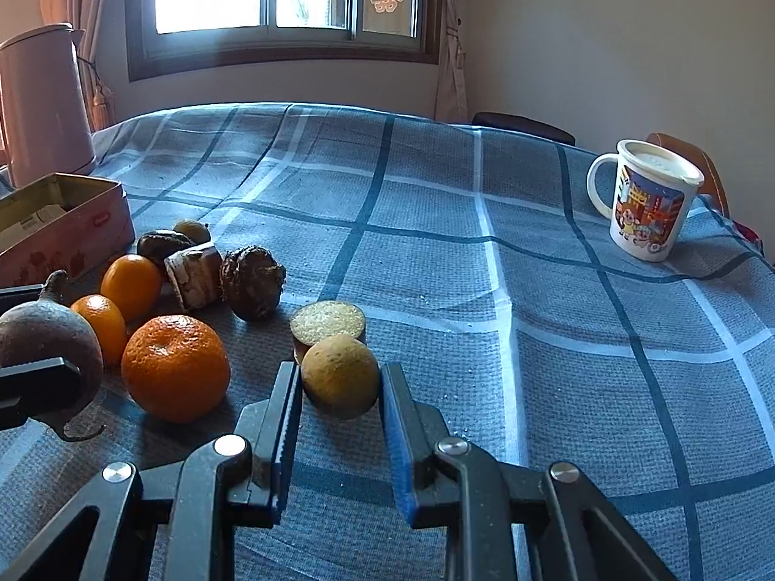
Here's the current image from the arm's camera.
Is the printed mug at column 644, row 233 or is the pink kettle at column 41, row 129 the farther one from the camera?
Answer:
That would be the pink kettle.
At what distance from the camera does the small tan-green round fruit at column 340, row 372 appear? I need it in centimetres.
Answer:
10.8cm or so.
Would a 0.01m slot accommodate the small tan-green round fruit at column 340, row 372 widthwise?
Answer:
no
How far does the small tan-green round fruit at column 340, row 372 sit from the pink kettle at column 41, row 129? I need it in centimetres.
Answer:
I'd say 51.0cm.
